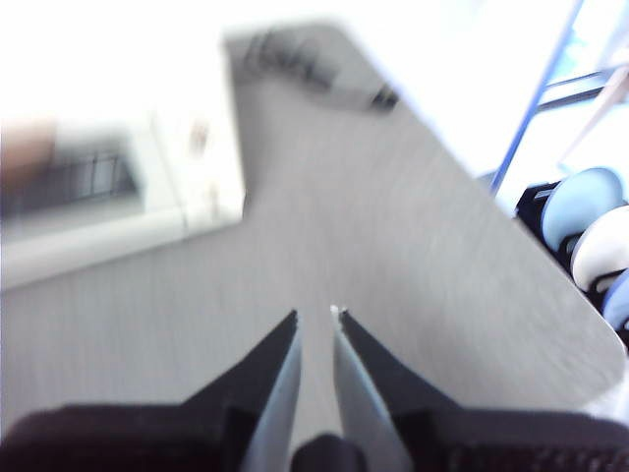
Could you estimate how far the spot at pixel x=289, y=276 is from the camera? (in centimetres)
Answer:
Somewhere near 51.3 centimetres.
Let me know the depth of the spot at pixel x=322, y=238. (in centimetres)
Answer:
Estimated at 54.9 centimetres.
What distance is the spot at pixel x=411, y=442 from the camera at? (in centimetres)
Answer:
It's about 6.4 centimetres away.
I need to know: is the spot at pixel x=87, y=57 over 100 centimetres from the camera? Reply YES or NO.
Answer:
NO.
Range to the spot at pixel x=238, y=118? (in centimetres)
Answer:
Approximately 68.6 centimetres.
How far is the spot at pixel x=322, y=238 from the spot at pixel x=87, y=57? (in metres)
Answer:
Looks like 0.306 metres.
